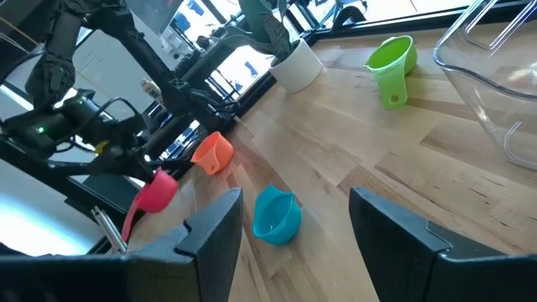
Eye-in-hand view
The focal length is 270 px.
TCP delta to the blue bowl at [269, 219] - 16 millimeters left, then 141 millimeters down, then 190 millimeters forward
